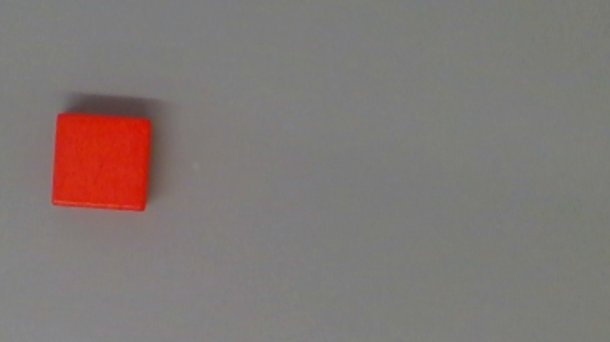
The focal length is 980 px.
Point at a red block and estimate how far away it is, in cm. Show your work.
Position in the image: (103, 162)
Edges: (55, 158), (149, 165)
Apparent size = √((149 - 55)² + (165 - 158)²) = 94 px
Real size ≈ 4.4 cm
Depth = focal length × real size / apparent size = 980 × 4.4 / 94 = 45.9 cm
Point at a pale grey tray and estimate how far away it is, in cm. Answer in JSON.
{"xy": [455, 34], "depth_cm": 48.4}
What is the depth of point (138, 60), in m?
0.48
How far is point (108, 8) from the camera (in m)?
0.48
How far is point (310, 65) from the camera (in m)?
0.48
